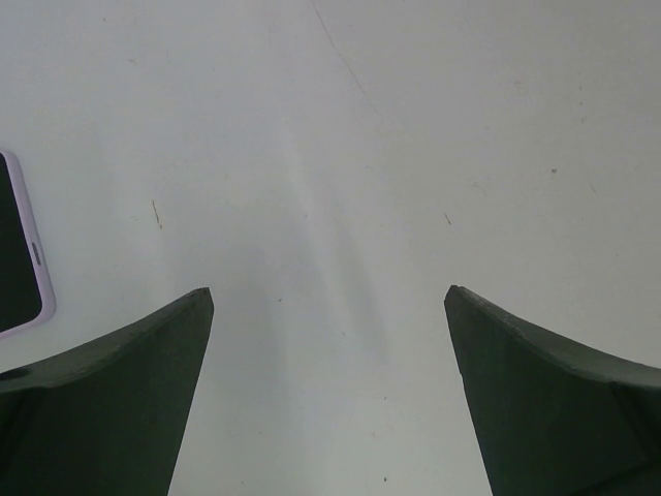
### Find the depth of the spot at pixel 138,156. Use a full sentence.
The distance from the camera to the spot at pixel 138,156 is 340 millimetres.

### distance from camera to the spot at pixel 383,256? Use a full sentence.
Along the camera's viewing axis, the spot at pixel 383,256 is 330 millimetres out.

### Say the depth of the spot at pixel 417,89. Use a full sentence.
Relative to the camera, the spot at pixel 417,89 sits at a depth of 361 millimetres.

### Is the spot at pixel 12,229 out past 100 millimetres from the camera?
Yes.

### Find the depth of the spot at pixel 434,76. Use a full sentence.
The estimated depth of the spot at pixel 434,76 from the camera is 363 millimetres.

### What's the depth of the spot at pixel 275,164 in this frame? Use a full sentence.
The camera depth at the spot at pixel 275,164 is 342 millimetres.

